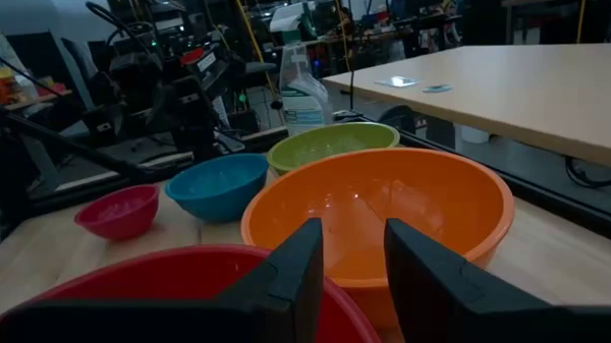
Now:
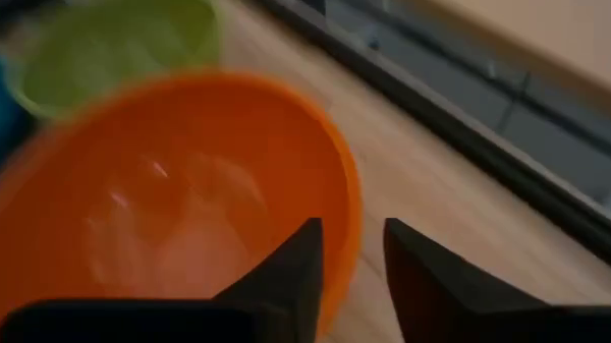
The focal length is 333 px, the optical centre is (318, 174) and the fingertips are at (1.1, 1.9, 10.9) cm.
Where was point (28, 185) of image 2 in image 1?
[278, 187]
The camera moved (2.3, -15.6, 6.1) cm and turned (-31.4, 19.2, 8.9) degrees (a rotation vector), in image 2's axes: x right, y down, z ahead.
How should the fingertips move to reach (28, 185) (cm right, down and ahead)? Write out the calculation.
Same point in image 1: (278, 187)
Lens distortion: small
Without the rotation = (278, 187) rotated by (31.4, -19.2, -8.9) degrees = (123, -4)
Parallax in y = -4 - 185 = -189 px
Pixels from centre = -4 - 174 = -178 px
Depth = (focal length * move down - pixels from centre * move ahead) / parallax = (333 * (-15.6) - (-178) * 6.1) / (-189) = (-5194.8 - (-1085.8)) / (-189) = -4109 / (-189) = 21.7 cm
Right of the camera ~ -19.2 cm
Down from the camera ~ 0.7 cm
From the fingertips = (right, down, depth) - fingertips = (-19.2, 0.7, 21.7) - (1.1, 1.9, 10.9) = (-20.3, -1.2, 10.8) cm
Between the fingers? no
